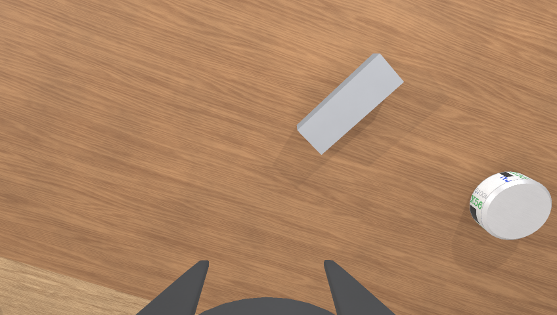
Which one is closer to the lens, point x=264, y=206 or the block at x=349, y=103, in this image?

The block at x=349, y=103 is closest.

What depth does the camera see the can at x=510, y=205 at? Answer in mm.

Estimated at 387 millimeters.

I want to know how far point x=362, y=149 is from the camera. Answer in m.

Roughly 0.407 meters.

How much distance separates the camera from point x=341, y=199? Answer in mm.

Looks like 429 millimeters.

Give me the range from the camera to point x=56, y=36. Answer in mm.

The camera is 375 millimeters from point x=56, y=36.

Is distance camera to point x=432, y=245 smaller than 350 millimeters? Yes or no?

No.

